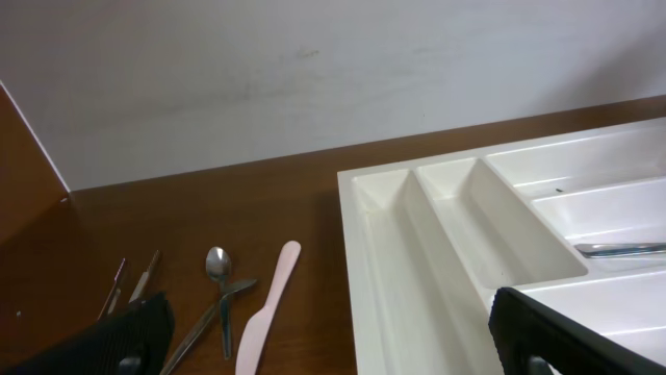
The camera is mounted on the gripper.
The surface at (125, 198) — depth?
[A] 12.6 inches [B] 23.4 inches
[B]
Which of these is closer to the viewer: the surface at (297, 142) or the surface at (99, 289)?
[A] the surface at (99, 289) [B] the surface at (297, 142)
[A]
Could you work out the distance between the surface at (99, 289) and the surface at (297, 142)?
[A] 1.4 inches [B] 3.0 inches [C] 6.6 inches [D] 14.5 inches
[D]
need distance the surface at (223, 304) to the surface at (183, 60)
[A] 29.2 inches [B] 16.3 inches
[B]
